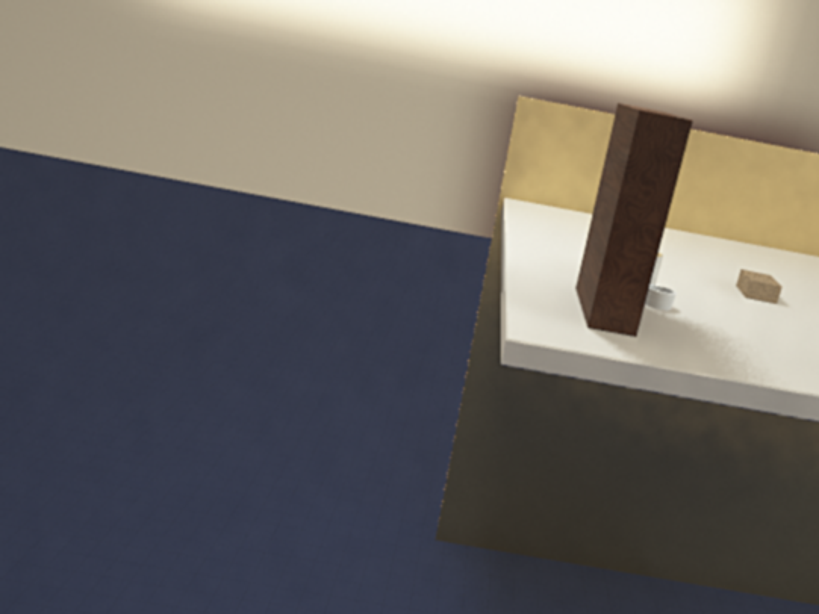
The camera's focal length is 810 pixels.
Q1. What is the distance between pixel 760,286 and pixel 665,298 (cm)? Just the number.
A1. 24.3

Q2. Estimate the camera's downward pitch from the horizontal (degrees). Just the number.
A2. 17

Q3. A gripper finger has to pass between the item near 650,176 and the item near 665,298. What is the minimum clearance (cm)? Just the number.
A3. 3.3

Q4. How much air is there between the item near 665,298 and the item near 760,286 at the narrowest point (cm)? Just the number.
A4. 20.0

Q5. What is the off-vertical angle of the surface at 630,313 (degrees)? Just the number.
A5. 0

